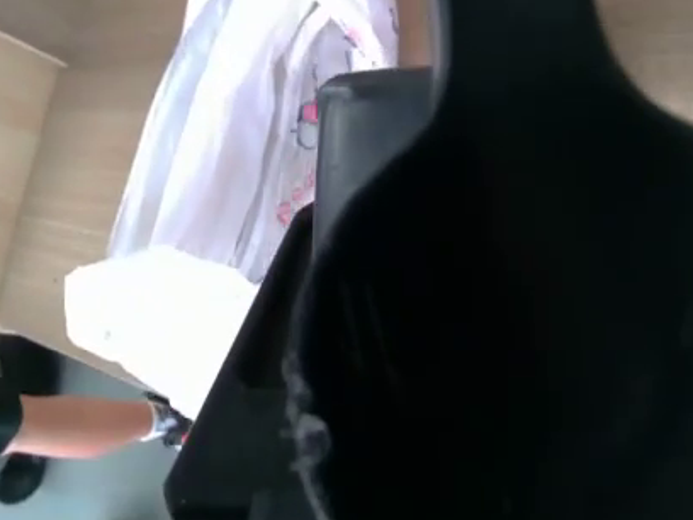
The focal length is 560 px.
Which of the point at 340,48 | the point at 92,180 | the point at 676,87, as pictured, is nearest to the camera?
the point at 676,87

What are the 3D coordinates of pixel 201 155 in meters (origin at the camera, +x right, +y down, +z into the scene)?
(-0.113, -0.082, 0.434)

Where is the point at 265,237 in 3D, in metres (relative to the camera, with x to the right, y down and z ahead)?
(-0.066, -0.019, 0.459)

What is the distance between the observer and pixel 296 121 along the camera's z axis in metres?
0.46

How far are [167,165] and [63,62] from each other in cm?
36.5

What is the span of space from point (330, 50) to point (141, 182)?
0.18 m

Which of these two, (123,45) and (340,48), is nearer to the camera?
(340,48)

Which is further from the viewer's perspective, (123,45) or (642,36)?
(123,45)

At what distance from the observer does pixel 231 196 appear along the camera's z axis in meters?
0.45

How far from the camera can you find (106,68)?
656 mm

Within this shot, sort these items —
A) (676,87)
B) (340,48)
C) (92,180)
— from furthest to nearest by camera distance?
(92,180) > (340,48) > (676,87)

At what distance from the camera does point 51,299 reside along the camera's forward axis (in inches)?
23.31

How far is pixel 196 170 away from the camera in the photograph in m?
0.43

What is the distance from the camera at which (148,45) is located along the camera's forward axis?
24.48 inches

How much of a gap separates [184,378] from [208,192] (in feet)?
0.50

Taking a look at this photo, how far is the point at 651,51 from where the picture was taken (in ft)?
1.08

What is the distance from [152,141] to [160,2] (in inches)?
11.44

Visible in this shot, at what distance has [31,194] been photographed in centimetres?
67.4

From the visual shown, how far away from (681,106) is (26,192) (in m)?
0.69

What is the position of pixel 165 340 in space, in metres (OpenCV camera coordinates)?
(-0.113, 0.050, 0.353)

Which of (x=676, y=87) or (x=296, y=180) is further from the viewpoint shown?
(x=296, y=180)

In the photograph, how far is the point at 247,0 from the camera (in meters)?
0.40
